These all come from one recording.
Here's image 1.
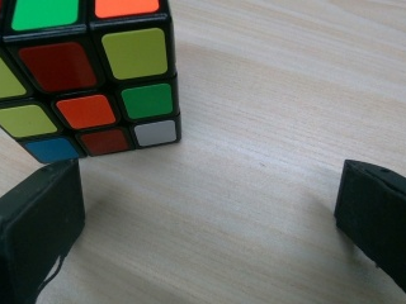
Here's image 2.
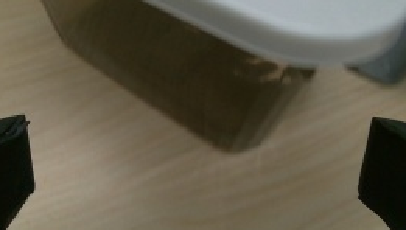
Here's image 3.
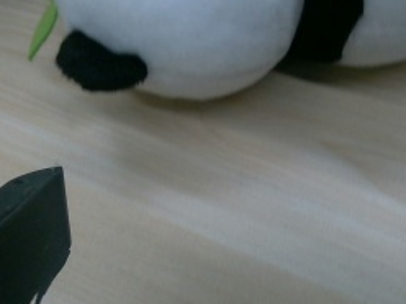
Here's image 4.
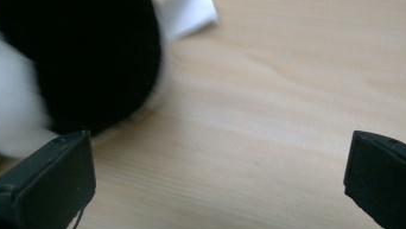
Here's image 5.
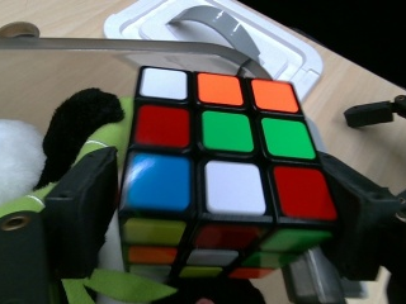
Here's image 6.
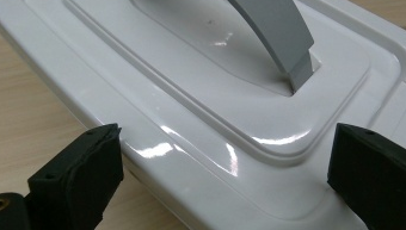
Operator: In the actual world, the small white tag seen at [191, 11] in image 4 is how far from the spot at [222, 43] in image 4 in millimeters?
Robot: 52 mm.
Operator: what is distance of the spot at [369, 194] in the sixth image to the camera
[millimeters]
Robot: 78 mm.
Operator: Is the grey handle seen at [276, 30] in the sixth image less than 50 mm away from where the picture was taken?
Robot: No.
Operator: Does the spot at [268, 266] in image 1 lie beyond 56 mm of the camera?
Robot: Yes.
